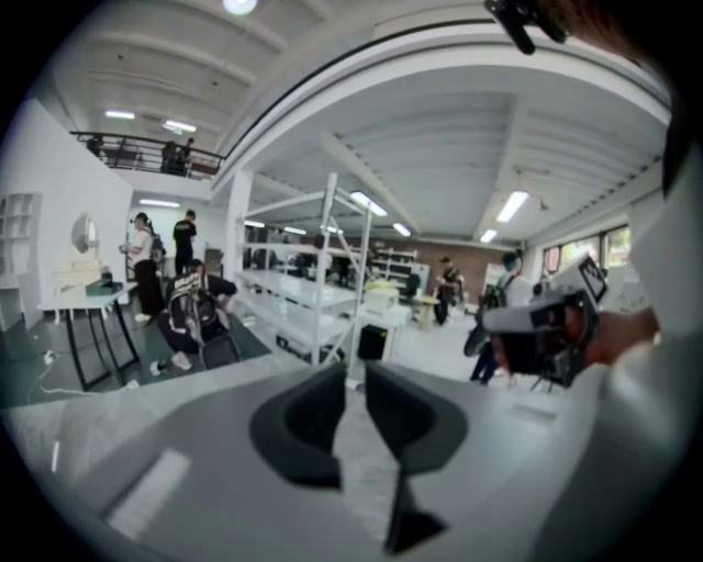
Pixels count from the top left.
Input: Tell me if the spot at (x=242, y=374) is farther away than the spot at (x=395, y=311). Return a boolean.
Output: False
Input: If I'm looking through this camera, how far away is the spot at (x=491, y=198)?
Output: 1.96 m.
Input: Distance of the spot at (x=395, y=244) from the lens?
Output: 6.31 m.
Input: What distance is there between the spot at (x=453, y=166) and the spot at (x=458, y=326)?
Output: 3.78 m.
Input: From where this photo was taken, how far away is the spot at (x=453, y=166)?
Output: 1.84 m.
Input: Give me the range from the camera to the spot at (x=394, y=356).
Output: 2.42 m.
